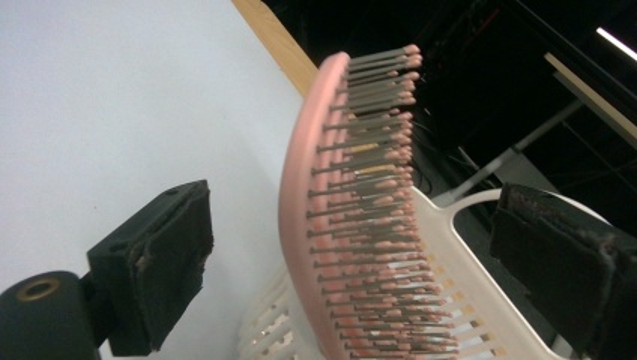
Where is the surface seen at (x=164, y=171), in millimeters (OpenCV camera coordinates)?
(-107, -5, 228)

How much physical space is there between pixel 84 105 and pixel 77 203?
0.265 feet

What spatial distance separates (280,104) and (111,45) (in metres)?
0.155

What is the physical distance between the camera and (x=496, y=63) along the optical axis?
150.1 cm

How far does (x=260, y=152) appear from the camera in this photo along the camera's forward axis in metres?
0.287

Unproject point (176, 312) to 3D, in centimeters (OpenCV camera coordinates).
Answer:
(-3.1, 3.0, 7.2)

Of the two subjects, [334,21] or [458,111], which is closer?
[334,21]

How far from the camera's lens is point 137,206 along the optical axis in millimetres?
204

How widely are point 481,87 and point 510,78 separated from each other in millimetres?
142

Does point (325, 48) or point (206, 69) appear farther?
point (325, 48)

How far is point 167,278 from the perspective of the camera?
6.8 centimetres

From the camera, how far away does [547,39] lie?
819 mm

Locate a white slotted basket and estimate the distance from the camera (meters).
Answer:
(464, 248), 0.172 meters

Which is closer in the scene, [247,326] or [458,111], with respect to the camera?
[247,326]

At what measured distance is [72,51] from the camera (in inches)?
9.84

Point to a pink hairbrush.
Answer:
(316, 225)

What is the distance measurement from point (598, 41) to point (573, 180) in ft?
1.763

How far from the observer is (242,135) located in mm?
288

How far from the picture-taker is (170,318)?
0.070 m
